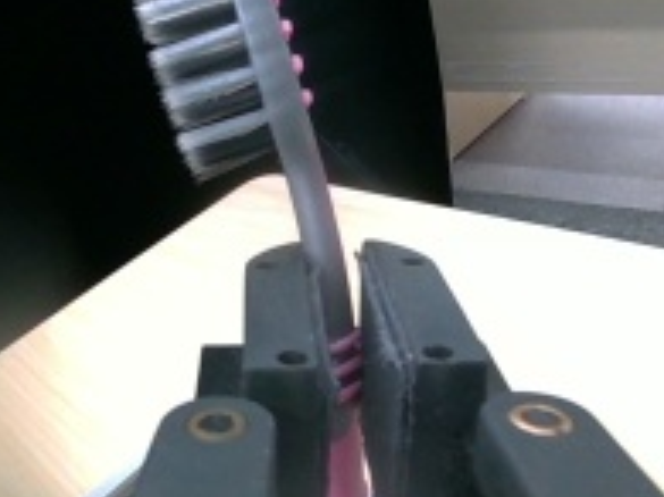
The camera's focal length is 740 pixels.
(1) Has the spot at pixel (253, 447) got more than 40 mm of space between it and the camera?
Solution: yes
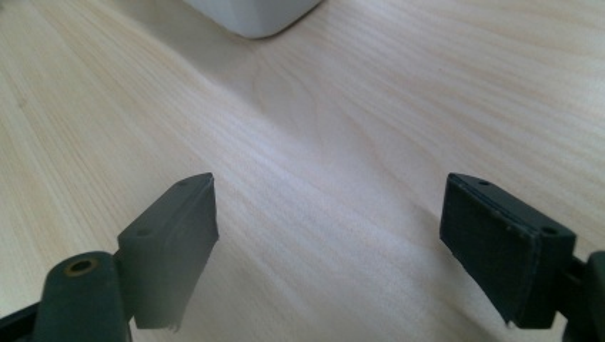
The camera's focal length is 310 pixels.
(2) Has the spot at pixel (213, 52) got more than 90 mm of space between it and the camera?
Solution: yes
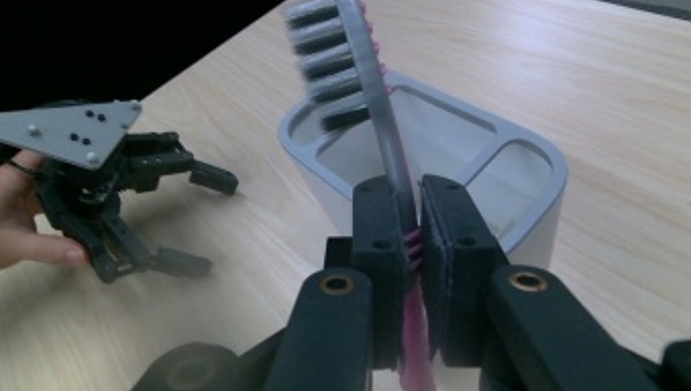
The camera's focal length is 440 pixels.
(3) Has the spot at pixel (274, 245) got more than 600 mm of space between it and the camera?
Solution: no
